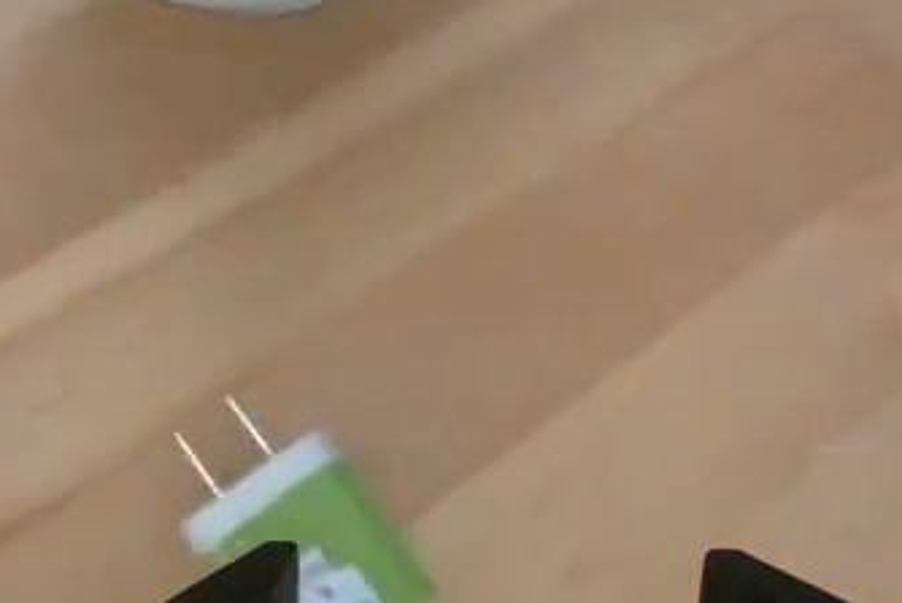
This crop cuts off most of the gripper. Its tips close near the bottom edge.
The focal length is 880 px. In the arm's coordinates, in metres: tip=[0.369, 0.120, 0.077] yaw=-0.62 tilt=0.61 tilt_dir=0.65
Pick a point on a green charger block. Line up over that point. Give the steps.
Green charger block: at (295, 501)
Going straight down, the gripper lands at: (413, 599)
Offset right in the image ≈ -0.022 m
Offset up in the image ≈ 0.017 m
Image right, in the arm's axes = (cos(yaw), sin(yaw)) = (cos(-0.62), sin(-0.62)) = (0.814, -0.581)
Image up, in the arm's axes = (-sin(yaw), cos(yaw)) = (0.581, 0.814)
Move = offset right × image right + offset up × image up = -0.022 × (0.814, -0.581) + 0.017 × (0.581, 0.814) = (-0.008, 0.027) m
Target = tip + move = (0.369, 0.120) + (-0.008, 0.027) = (0.361, 0.147) m
Distance to move = √((-0.008)² + 0.027²) = 0.028 m
Lined up before moving (within 0.02 m)? 0.028 ≥ 0.02, so no
